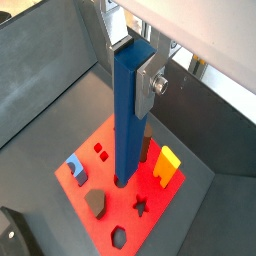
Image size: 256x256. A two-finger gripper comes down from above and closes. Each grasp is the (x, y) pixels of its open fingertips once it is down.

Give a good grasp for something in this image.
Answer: [[155, 147], [179, 182]]

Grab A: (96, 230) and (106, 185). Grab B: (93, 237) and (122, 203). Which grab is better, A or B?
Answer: A

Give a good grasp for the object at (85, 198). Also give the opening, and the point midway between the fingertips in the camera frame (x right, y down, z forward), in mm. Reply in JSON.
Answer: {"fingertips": [[87, 215], [109, 191]], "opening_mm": 59, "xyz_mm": [-58, 124, 340]}

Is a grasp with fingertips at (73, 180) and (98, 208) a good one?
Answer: No

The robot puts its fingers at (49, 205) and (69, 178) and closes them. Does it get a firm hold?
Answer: No

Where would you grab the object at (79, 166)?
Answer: [[71, 177], [85, 163]]

